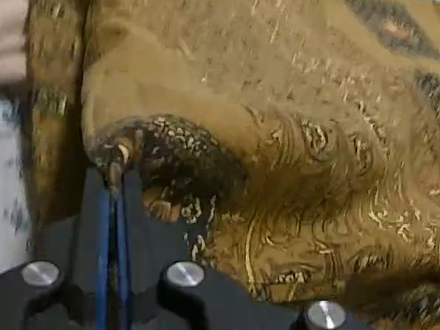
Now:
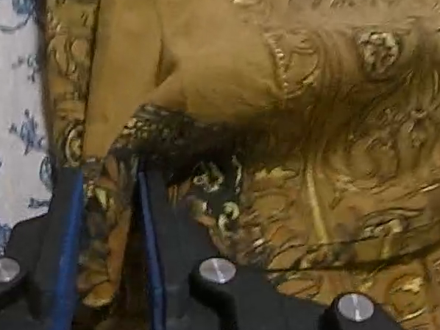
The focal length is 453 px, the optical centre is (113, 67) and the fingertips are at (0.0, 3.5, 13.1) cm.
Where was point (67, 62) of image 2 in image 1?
[47, 168]
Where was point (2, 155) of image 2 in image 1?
out of view
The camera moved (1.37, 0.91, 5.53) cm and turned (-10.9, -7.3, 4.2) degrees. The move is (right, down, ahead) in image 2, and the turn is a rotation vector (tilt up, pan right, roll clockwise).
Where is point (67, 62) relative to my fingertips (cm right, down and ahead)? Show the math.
Match in image 1: (47, 168)
Lens distortion: small
With the camera's turn undone = (47, 168) rotated by (10.9, 7.3, -4.2) degrees = (110, 82)
Disparity in x = 110 - 67 = 43 px
Pixels from centre = 110 - 113 = -3 px
Depth = (focal length * move right - pixels from centre * move ahead) / disparity = (453 * 1.37 - (-3) * 5.53) / 43 = (620.61 - (-16.59)) / 43 = 637.2 / 43 = 14.8 cm
Right of the camera = (x - centre x) * depth / focal length = (67 - 113) * 14.8 / 453 = -1.5 cm
Down from the camera = (y - centre y) * depth / focal length = (62 - 67) * 14.8 / 453 = -0.2 cm
From the fingertips = (right, down, depth) - fingertips = (-1.5, -0.2, 14.8) - (0.0, 3.5, 13.1) = (-1.5, -3.7, 1.7) cm
Between the fingers? no
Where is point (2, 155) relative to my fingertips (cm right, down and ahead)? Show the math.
Match in image 1: out of view, so can't triangulate
Depth by eye ~ 13.8 cm
Right of the camera ~ -3.5 cm
Down from the camera ~ 2.8 cm
From the fingertips = (right, down, depth) - fingertips = (-3.5, 2.8, 13.8) - (0.0, 3.5, 13.1) = (-3.5, -0.7, 0.7) cm
Between the fingers? maybe
